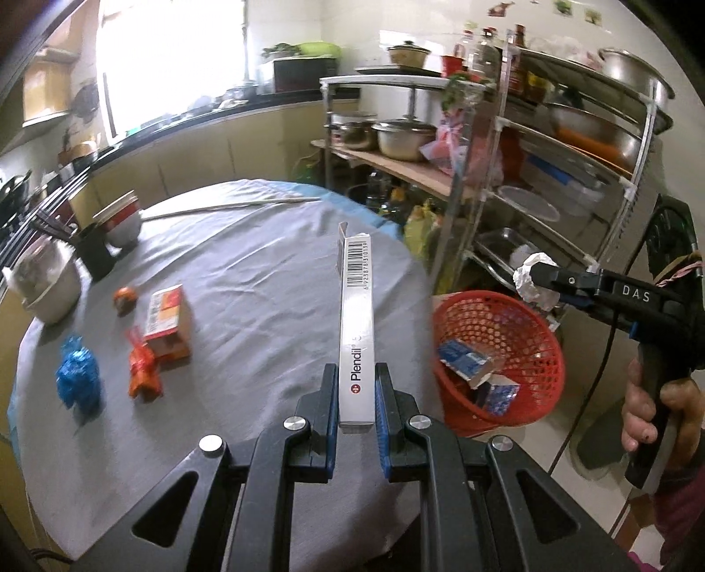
Query: Is pixel (x=314, y=101) at a shallower depth than pixel (x=278, y=185)? (Y/N)
Result: N.
Query: If I drew a straight line from pixel (x=163, y=305) to pixel (x=314, y=101), how long would it be? No need to be exact. Tell me briefly.
Result: Best guess: 159cm.
Query: What's the spatial distance between pixel (x=318, y=160) and pixel (x=170, y=368)? No need to be exact. Tell me briefly.
Result: Around 159cm.
Query: Pixel (x=261, y=392) farther than pixel (x=375, y=448) by? No need to be exact. Answer in a sentence.
Result: Pixel (x=261, y=392) is 4cm farther back.
Query: Need depth of pixel (x=163, y=305) from the camera. No need to be exact. Answer in a sentence.
Result: It's roughly 28cm from the lens.
